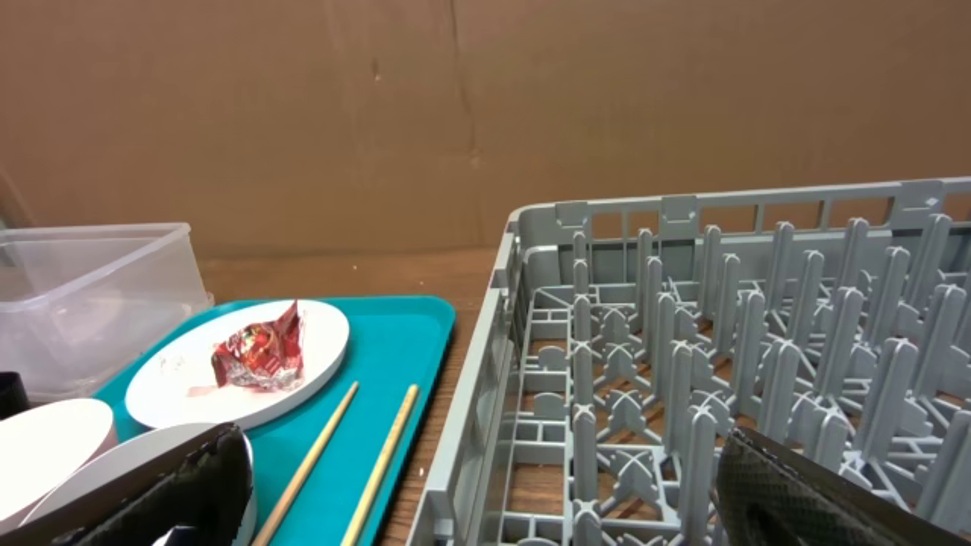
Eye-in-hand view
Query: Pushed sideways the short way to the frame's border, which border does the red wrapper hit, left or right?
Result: Left.
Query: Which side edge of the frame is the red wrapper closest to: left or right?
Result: Left.
